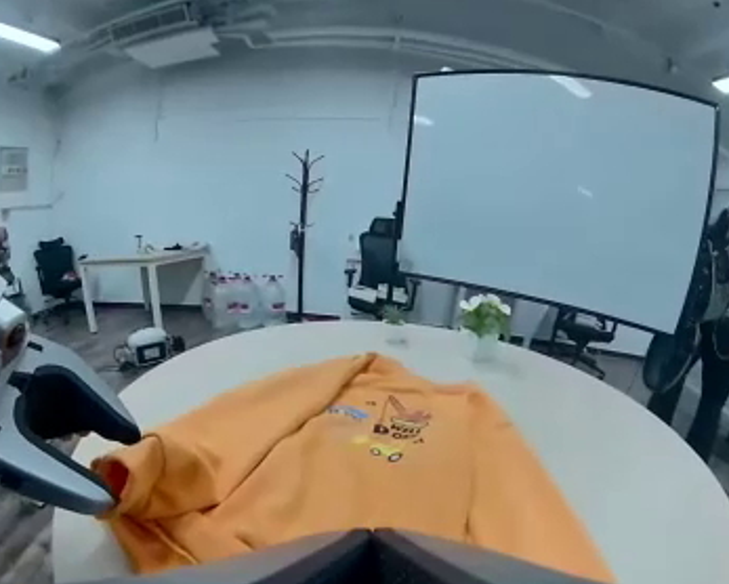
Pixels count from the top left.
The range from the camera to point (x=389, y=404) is 44.9 cm.
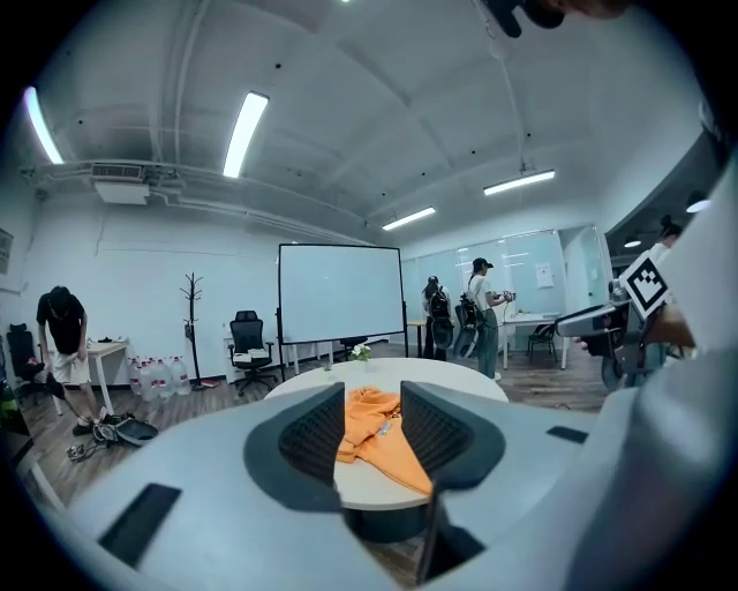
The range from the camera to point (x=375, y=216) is 456.5 cm.
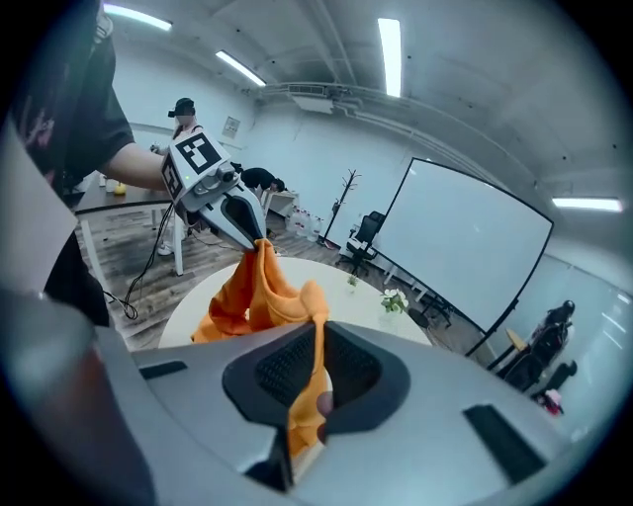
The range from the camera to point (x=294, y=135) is 328.3 cm.
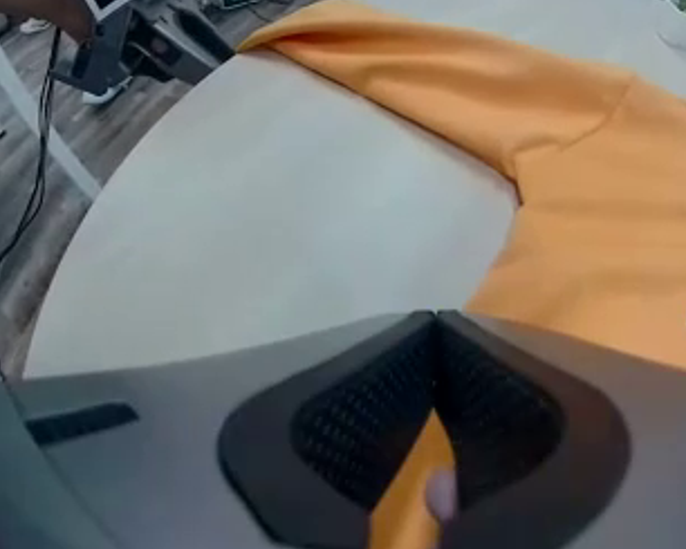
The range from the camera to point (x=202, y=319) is 16.5 cm.
